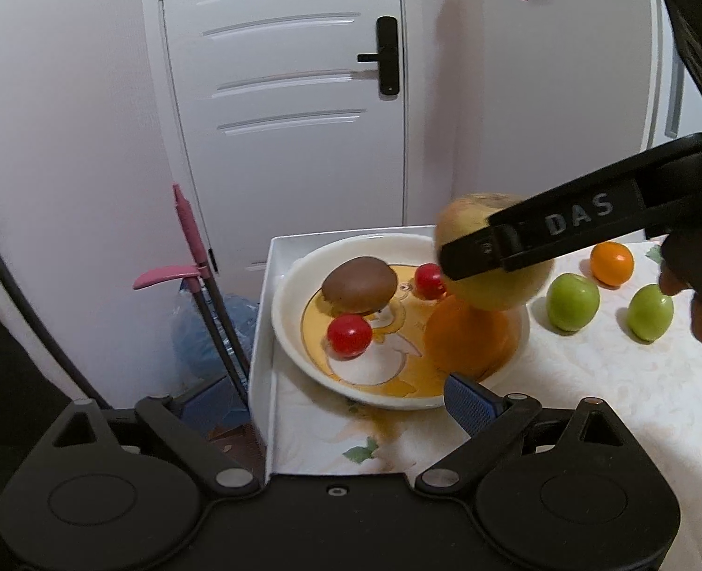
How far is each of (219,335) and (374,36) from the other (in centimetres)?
98.6

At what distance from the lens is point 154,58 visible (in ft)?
2.68

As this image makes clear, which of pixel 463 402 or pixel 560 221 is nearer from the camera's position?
pixel 560 221

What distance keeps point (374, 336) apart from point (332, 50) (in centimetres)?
101.7

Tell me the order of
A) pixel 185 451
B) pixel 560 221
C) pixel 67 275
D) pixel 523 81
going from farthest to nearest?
pixel 523 81, pixel 67 275, pixel 560 221, pixel 185 451

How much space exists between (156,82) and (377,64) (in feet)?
2.38

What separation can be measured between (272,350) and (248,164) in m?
1.03

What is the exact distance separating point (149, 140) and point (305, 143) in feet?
1.70

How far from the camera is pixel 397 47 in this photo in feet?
2.99

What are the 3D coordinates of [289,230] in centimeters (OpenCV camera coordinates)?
(-23.1, -20.9, 129.1)

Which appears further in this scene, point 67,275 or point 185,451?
point 67,275

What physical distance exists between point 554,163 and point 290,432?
735 mm

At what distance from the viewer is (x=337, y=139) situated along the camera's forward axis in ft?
3.62

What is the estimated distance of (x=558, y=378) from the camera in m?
0.23

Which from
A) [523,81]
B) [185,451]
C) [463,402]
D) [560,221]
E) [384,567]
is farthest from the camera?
[523,81]

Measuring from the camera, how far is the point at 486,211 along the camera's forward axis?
0.16 meters

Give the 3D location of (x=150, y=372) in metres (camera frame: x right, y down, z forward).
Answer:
(-0.565, 0.242, 0.845)

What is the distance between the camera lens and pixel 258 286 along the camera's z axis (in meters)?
1.44

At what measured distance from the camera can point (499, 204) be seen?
15.9cm

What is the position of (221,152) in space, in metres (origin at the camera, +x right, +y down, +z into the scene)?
(-0.438, -0.460, 1.074)

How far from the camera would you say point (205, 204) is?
118.1 cm

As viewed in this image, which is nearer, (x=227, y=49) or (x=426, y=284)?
(x=426, y=284)

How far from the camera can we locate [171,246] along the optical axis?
3.516 ft
